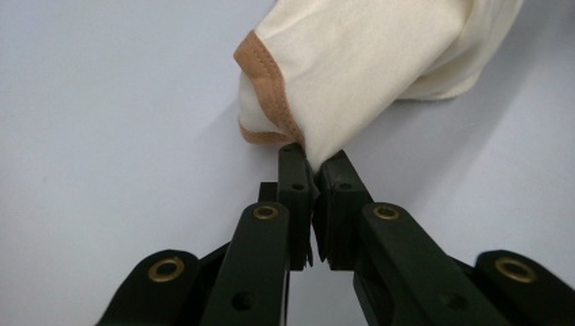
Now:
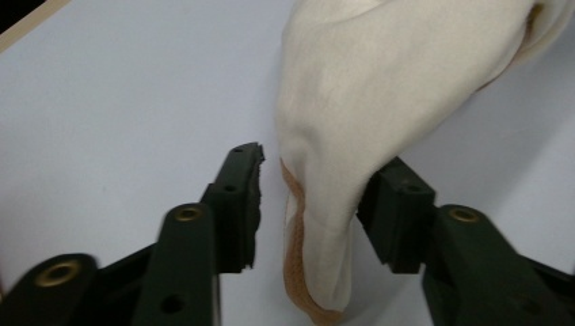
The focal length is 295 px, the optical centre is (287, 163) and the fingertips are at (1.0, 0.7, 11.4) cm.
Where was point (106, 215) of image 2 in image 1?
[47, 208]
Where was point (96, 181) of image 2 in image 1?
[35, 171]
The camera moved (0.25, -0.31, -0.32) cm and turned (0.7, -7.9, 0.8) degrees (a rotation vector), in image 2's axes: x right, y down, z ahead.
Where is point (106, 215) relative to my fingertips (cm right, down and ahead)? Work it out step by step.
Same point in image 1: (47, 208)
Lens distortion: small
With the camera's turn undone = (47, 208) rotated by (-0.7, 7.9, -0.8) degrees = (108, 210)
Shift in y = 210 - 215 = -5 px, too small to triangulate
Depth by eye: about 16.6 cm
Right of the camera = (x - centre x) * depth / focal length = (106 - 287) * 16.6 / 295 = -10.2 cm
Down from the camera = (y - centre y) * depth / focal length = (215 - 163) * 16.6 / 295 = 2.9 cm
Offset = (right, down, depth) - fingertips = (-10.2, 2.9, 16.6) - (1.0, 0.7, 11.4) = (-11.2, 2.2, 5.2) cm
Between the fingers? no
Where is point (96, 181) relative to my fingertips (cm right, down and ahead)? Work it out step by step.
Same point in image 1: (35, 171)
Lens distortion: small
With the camera's turn undone = (35, 171) rotated by (-0.7, 7.9, -0.8) degrees = (98, 177)
Shift in y = 177 - 181 = -4 px, too small to triangulate
Depth by eye: about 17.9 cm
Right of the camera = (x - centre x) * depth / focal length = (96 - 287) * 17.9 / 295 = -11.6 cm
Down from the camera = (y - centre y) * depth / focal length = (181 - 163) * 17.9 / 295 = 1.1 cm
Offset = (right, down, depth) - fingertips = (-11.6, 1.1, 17.9) - (1.0, 0.7, 11.4) = (-12.6, 0.4, 6.5) cm
Between the fingers? no
